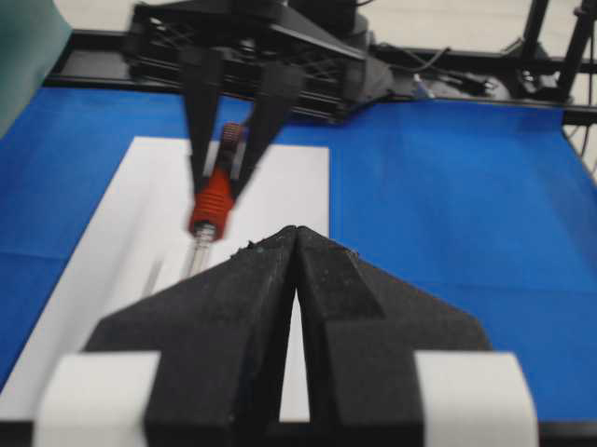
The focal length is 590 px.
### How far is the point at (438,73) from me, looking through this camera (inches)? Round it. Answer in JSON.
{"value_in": 29}

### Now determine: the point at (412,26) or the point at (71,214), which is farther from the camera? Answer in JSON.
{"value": "point at (412,26)"}

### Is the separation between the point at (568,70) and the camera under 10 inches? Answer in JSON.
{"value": false}

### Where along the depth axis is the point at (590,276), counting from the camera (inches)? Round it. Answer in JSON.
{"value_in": 17}

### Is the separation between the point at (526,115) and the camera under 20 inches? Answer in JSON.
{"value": false}

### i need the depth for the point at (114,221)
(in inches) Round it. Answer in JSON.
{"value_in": 18}

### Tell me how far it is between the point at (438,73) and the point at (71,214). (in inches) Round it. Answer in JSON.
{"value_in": 19}

